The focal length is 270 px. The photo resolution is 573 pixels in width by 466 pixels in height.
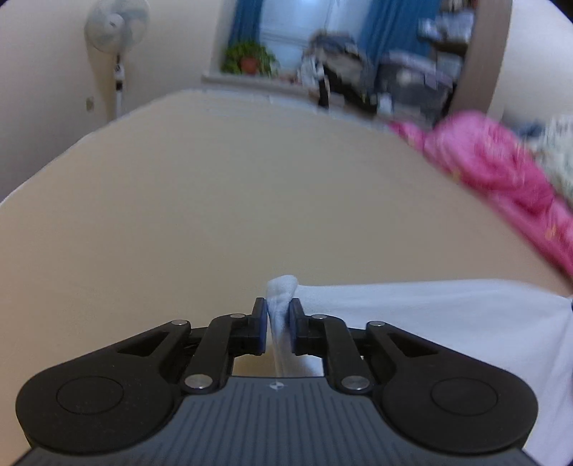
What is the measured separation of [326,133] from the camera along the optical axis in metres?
0.863

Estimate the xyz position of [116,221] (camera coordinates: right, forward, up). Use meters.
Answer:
(-0.208, 0.295, 0.022)

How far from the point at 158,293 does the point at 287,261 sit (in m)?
0.146

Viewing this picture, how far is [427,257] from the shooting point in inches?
14.99

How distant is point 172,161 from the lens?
0.458 metres

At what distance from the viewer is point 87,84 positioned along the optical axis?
1.199m

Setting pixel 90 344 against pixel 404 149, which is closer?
pixel 90 344

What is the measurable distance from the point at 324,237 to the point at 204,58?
175.6cm

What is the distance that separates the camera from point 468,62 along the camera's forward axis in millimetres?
1412

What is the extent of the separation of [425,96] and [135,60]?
7.155ft

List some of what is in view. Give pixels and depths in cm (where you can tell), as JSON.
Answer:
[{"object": "pink quilt", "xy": [501, 176], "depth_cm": 74.6}, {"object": "small white garment", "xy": [429, 315]}, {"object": "potted plant", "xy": [247, 59], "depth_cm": 175.3}, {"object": "standing fan", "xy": [114, 43], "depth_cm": 107.7}]

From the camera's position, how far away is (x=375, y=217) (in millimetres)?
444

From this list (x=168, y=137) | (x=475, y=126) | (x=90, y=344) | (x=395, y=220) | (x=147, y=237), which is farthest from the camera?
(x=475, y=126)

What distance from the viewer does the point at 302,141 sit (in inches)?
28.06

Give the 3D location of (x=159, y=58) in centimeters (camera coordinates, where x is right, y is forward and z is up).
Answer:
(-82.7, 139.4, 123.5)

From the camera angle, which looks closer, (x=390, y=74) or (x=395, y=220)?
(x=395, y=220)

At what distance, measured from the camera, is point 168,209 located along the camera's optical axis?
0.338 metres

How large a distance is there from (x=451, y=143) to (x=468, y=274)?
2.773 ft
